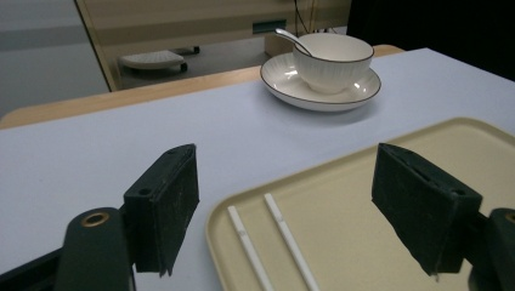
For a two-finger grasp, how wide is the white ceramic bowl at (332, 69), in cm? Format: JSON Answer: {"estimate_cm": 10.2}
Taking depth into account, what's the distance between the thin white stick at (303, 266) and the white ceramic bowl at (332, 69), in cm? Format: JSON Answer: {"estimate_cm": 24.7}
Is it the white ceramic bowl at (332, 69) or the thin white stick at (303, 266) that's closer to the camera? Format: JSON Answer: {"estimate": "thin white stick"}
